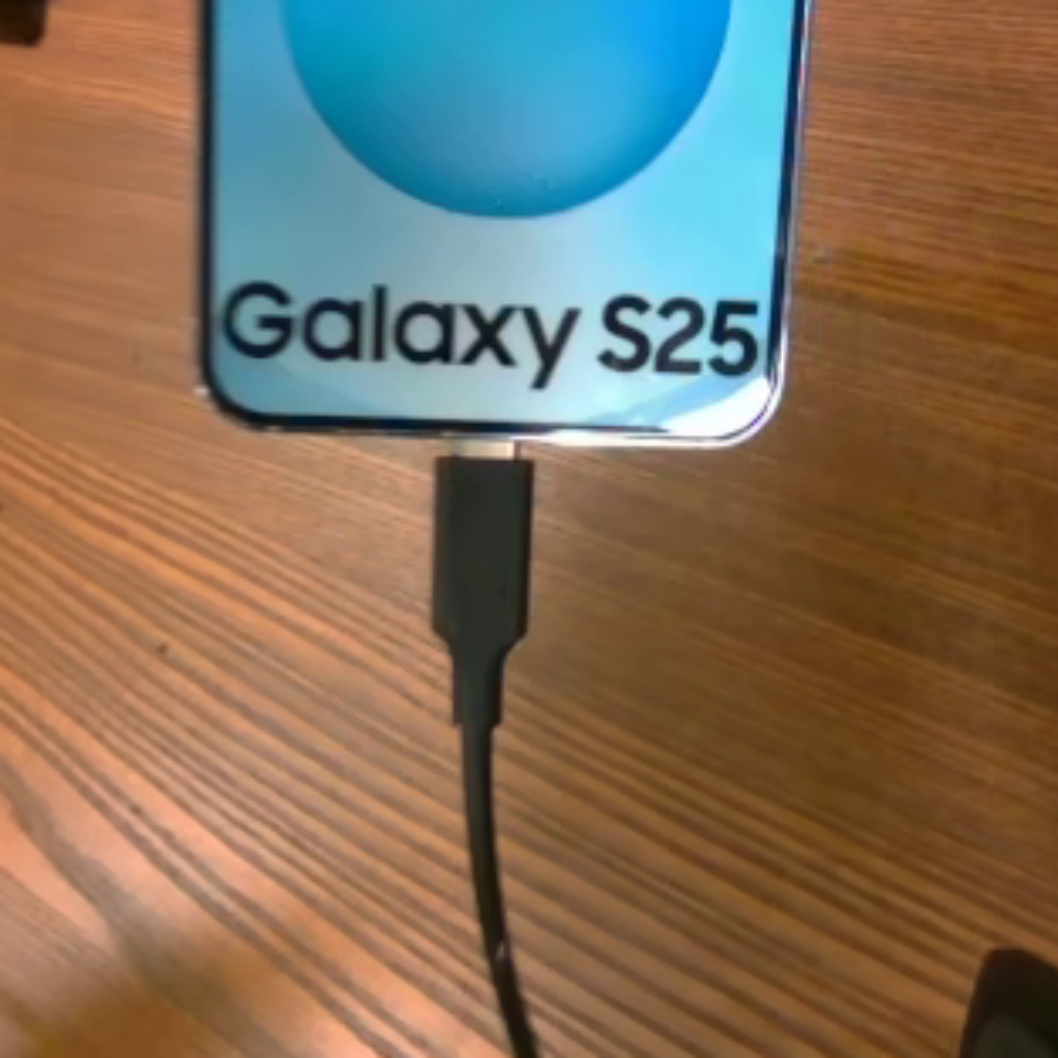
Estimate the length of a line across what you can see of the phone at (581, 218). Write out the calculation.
Physical span: about 6.6 cm
Edges: (204, 218), (792, 218)
Apparent span = 792 - 204 = 588 px
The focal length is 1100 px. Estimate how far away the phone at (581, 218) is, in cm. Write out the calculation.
Depth = focal length * physical span / apparent span = 1100 * 6.6 / 588 = 12.3 cm
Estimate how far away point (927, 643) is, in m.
0.260
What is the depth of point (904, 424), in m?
0.269
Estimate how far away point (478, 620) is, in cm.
15.1
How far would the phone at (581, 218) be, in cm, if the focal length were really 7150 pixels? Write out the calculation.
Depth = focal length * physical span / apparent span = 7150 * 6.6 / 588 = 80.3 cm
